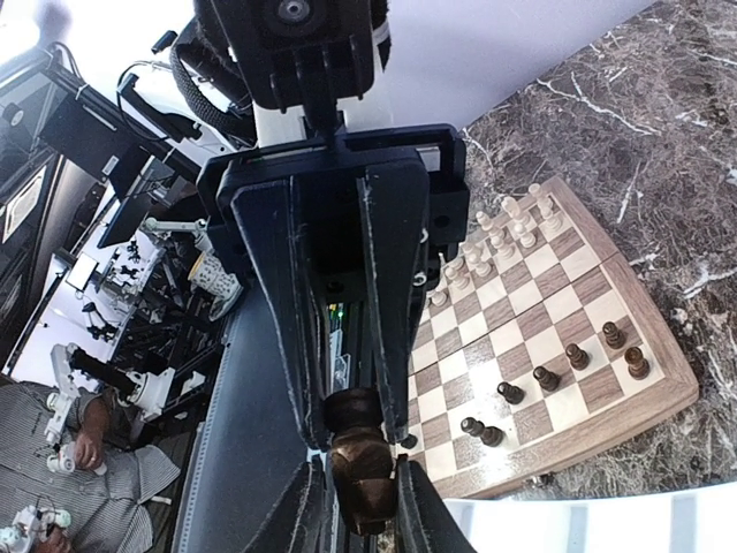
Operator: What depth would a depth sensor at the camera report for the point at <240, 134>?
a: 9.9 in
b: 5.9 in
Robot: a: 9.9 in
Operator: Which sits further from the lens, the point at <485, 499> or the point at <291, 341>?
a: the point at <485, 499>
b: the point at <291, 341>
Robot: a: the point at <485, 499>
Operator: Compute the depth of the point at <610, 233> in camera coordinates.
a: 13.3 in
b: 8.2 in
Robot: a: 13.3 in
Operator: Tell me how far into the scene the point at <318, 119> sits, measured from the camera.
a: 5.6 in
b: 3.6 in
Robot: a: 5.6 in
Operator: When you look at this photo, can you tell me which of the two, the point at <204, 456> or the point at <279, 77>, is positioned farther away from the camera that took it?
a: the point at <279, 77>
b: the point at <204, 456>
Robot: b: the point at <204, 456>
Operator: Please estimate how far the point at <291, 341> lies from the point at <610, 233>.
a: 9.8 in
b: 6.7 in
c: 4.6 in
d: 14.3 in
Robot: d: 14.3 in
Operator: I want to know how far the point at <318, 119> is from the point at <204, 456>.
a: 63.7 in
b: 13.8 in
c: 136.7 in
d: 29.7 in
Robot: d: 29.7 in
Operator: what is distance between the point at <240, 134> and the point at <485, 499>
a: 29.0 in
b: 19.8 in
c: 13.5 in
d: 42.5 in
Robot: c: 13.5 in
